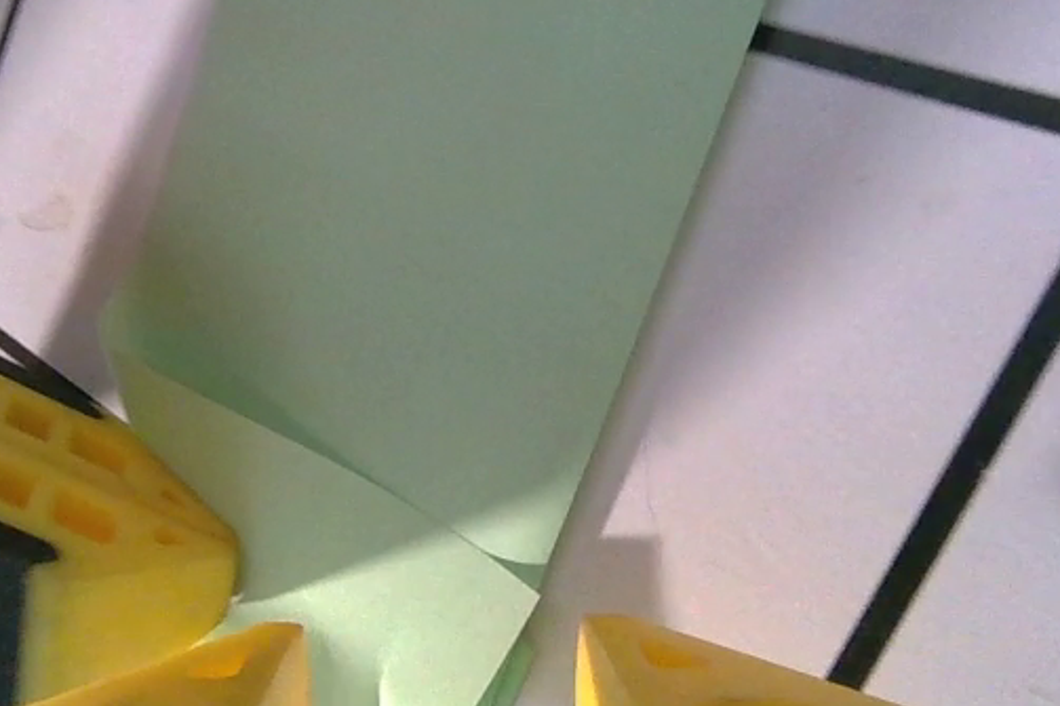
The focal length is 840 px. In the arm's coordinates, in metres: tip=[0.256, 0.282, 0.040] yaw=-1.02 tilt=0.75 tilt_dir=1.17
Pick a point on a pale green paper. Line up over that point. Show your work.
Pale green paper: at (475, 47)
Spot straight below the gripper: (536, 619)
Gap right in the picture ~ -0.006 m
Gap up in the picture ~ 0.086 m
Picture right, in the arm's axes = (cos(yaw), sin(yaw)) = (cos(-1.02), sin(-1.02)) = (0.523, -0.852)
Picture up, in the arm's axes = (-sin(yaw), cos(yaw)) = (0.852, 0.523)
Move = gap right * picture right + gap up * picture up = -0.006 * (0.523, -0.852) + 0.086 * (0.852, 0.523) = (0.070, 0.050) m
New position = tip + move = (0.256, 0.282) + (0.070, 0.050) = (0.326, 0.332) m
Distance to move = sqrt(0.070**2 + 0.050**2) = 0.086 m
Lined up before moving (within 0.02 m)? 0.086 >= 0.02, so no
